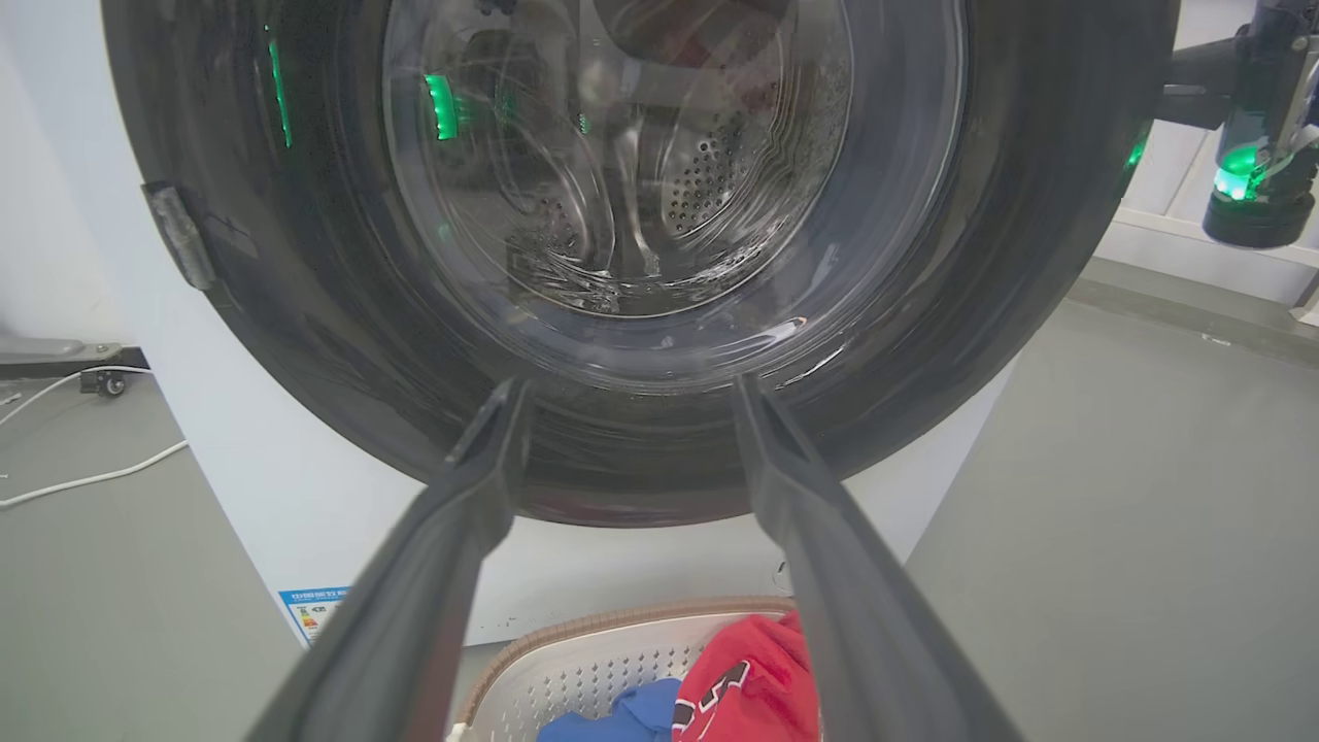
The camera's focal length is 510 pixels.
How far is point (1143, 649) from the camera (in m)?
0.543
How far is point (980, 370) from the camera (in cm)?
33.2
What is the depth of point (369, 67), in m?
0.229
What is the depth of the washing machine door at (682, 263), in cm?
27.3
